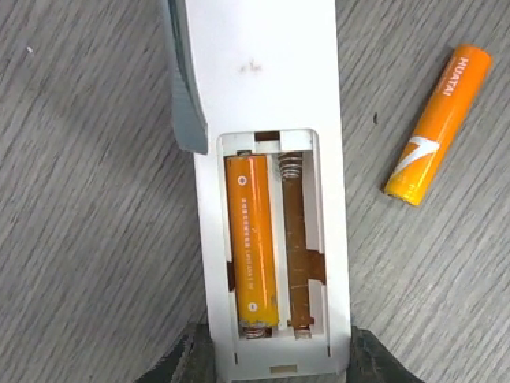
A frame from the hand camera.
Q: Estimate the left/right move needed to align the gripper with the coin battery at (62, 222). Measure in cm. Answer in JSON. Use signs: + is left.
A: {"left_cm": null}
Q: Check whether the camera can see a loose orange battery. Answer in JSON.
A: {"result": true}
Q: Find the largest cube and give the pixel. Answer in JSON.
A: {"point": null}
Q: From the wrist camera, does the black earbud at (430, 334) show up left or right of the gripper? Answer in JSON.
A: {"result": null}
